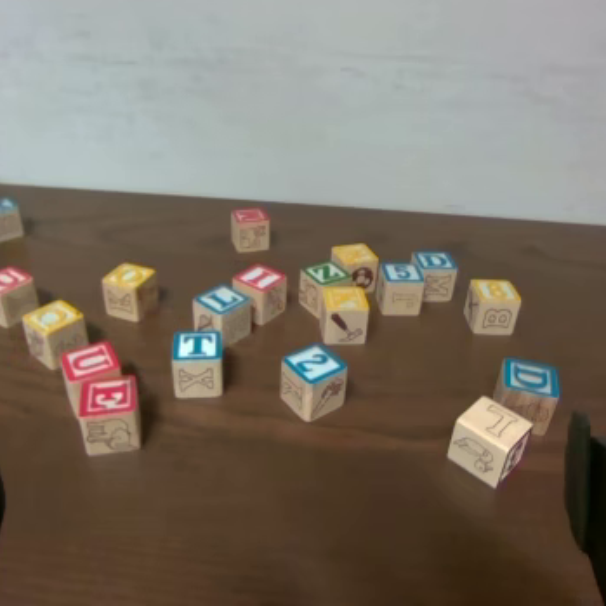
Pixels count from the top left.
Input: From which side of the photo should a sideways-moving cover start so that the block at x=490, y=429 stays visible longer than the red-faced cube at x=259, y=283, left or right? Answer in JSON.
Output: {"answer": "left"}
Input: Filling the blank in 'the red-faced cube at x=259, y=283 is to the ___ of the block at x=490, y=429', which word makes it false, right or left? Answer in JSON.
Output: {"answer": "right"}
